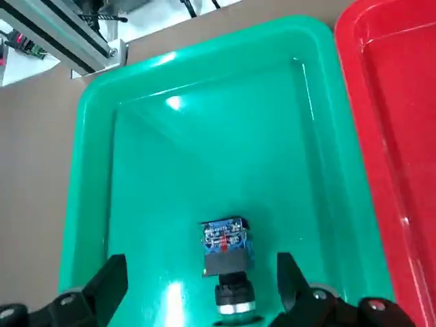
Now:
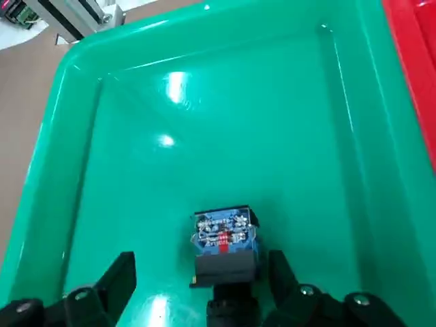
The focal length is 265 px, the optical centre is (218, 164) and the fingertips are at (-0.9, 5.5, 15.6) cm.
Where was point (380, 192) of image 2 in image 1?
[336, 194]
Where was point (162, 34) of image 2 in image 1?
[164, 71]
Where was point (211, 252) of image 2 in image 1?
[215, 251]
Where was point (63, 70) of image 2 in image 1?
[83, 105]
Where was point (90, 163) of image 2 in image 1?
[114, 179]
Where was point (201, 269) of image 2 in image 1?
[209, 264]
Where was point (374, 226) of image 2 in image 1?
[333, 218]
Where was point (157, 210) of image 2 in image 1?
[171, 217]
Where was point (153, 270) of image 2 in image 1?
[172, 264]
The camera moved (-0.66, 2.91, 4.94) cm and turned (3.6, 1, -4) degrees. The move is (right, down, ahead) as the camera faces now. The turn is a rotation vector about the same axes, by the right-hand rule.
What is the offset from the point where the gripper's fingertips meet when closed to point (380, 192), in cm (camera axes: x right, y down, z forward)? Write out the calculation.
In image 1: (336, 194)
Lens distortion: small
With the camera's turn undone = (336, 194) rotated by (-3.6, -1, 4) degrees = (329, 219)
Disparity in x = 329 - 380 = -51 px
Pixels from centre = 329 - 218 = 111 px
Depth = (focal length * move right - pixels from centre * move ahead) / disparity = (265 * (-0.66) - 111 * 4.94) / (-51) = (-174.9 - 548.34) / (-51) = -723.24 / (-51) = 14.2 cm
Right of the camera = (x - centre x) * depth / focal length = (380 - 218) * 14.2 / 265 = 8.7 cm
Down from the camera = (y - centre y) * depth / focal length = (192 - 164) * 14.2 / 265 = 1.5 cm
Offset = (right, down, depth) - fingertips = (8.7, 1.5, 14.2) - (-0.9, 5.5, 15.6) = (9.6, -4.0, -1.4) cm
Between the fingers? no
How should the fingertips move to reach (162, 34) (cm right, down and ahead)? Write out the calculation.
In image 1: (164, 71)
Lens distortion: small
With the camera's turn undone = (164, 71) rotated by (-3.6, -1, 4) degrees = (166, 85)
Disparity in y = 85 - 34 = 51 px
Pixels from centre = 85 - 164 = -79 px
Depth = (focal length * move down - pixels from centre * move ahead) / disparity = (265 * 2.91 - (-79) * 4.94) / 51 = (771.15 - (-390.26)) / 51 = 1161.41 / 51 = 22.8 cm
Right of the camera: about -4.9 cm
Down from the camera: about -11.3 cm
Offset = (right, down, depth) - fingertips = (-4.9, -11.3, 22.8) - (-0.9, 5.5, 15.6) = (-4.0, -16.8, 7.2) cm
Between the fingers? no
